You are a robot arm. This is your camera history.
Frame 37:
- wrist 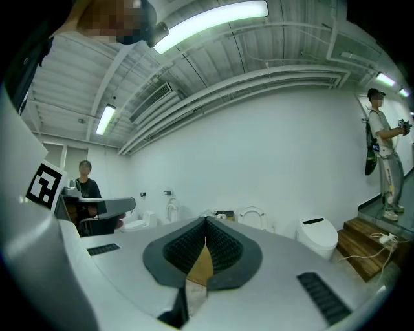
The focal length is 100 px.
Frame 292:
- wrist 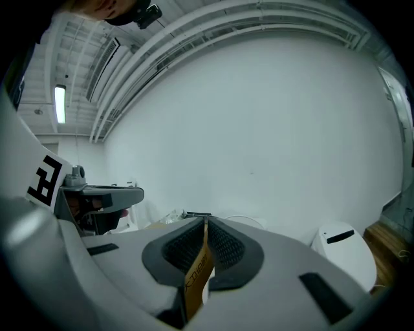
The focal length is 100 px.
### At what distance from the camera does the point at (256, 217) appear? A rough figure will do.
71 centimeters

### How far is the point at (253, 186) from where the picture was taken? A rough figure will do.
72 centimeters

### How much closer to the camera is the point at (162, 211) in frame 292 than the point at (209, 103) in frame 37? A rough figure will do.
63 centimeters

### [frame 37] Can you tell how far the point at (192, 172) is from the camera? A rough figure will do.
184 centimeters

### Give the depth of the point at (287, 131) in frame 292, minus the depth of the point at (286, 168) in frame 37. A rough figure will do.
-57 centimeters

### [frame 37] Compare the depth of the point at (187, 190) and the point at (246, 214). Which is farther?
the point at (187, 190)

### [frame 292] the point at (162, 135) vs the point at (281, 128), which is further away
the point at (162, 135)

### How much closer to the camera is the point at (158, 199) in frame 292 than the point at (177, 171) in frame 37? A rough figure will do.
84 centimeters

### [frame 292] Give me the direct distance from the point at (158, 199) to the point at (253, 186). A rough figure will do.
114 centimeters

